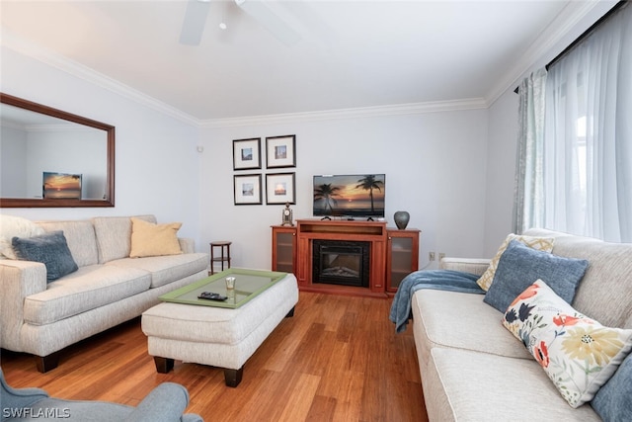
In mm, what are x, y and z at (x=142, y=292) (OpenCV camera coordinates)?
(-1535, 717, 2318)

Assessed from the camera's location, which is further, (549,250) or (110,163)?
(110,163)

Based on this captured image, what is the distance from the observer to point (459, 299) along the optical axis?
168 cm

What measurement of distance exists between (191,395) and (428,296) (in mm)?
1546

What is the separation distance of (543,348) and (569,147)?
1634mm

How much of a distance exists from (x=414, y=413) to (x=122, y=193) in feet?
11.8

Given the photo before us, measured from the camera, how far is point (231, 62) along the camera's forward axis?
98.3 inches

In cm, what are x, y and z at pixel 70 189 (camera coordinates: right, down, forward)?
(-248, -22, 265)

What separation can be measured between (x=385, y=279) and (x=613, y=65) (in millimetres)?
2587

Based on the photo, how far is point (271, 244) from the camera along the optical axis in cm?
414

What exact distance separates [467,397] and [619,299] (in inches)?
31.8

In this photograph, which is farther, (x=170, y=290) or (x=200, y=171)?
(x=200, y=171)

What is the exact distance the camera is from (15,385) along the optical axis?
159 cm

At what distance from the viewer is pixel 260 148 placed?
4.12m

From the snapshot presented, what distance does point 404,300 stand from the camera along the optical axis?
2016 mm

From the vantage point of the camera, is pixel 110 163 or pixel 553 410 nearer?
pixel 553 410

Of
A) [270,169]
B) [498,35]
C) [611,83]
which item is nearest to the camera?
[611,83]

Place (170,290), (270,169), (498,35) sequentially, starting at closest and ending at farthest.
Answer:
(498,35) → (170,290) → (270,169)

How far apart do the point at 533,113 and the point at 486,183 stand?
1.41 meters

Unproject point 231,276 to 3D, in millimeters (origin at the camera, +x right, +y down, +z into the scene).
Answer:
(-776, 599, 2406)

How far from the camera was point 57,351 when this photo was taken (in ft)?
5.72

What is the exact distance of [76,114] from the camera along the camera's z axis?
268 centimetres

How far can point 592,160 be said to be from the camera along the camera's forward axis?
65.8 inches
